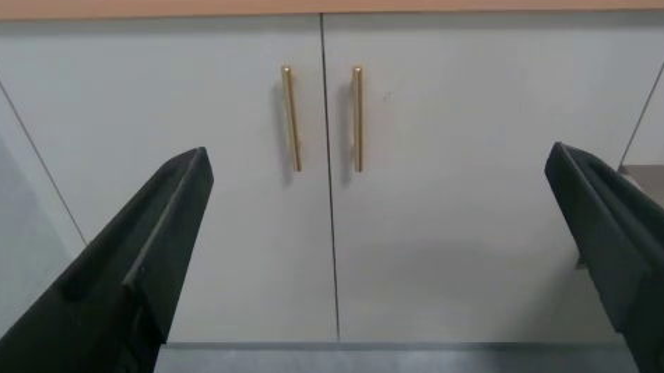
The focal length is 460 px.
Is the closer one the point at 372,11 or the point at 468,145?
the point at 372,11

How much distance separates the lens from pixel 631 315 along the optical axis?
0.088 m

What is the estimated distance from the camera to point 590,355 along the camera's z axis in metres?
1.004

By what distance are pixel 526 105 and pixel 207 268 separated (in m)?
0.567

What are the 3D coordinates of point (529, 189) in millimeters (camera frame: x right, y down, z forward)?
(291, 4, 660)

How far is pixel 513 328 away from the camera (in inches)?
35.69

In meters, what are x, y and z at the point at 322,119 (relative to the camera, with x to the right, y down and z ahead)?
(-0.012, -0.088, 0.594)

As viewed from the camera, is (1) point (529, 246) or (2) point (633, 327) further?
(1) point (529, 246)

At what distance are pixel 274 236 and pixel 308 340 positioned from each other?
31.7cm

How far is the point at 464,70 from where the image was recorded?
1.773 ft

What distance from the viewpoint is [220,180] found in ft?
2.158

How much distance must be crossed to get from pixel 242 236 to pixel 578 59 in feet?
1.767

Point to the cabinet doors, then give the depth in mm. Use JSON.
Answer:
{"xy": [322, 175], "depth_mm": 654}

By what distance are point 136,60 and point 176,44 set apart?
5.7 centimetres

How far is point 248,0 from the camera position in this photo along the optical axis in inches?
19.21

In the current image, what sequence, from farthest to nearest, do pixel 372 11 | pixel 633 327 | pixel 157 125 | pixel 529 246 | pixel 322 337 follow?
pixel 322 337 > pixel 529 246 > pixel 157 125 > pixel 372 11 > pixel 633 327

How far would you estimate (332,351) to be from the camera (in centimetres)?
104.4

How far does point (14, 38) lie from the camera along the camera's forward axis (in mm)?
528
